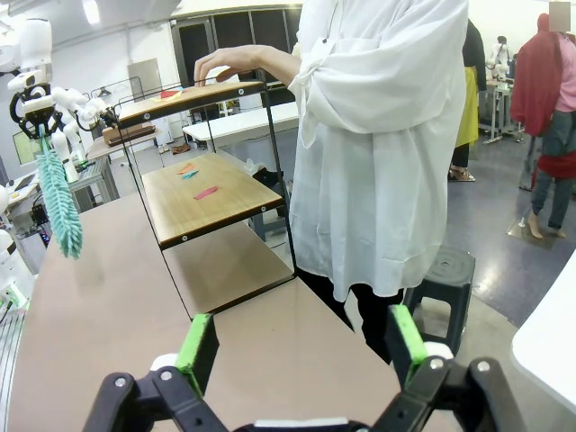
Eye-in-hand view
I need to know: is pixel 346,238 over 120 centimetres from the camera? Nope
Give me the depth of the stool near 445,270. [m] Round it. 1.19
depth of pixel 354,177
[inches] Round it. 21
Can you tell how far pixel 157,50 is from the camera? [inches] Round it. 209
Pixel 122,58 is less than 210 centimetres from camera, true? Nope
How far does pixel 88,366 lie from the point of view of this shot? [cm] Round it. 44
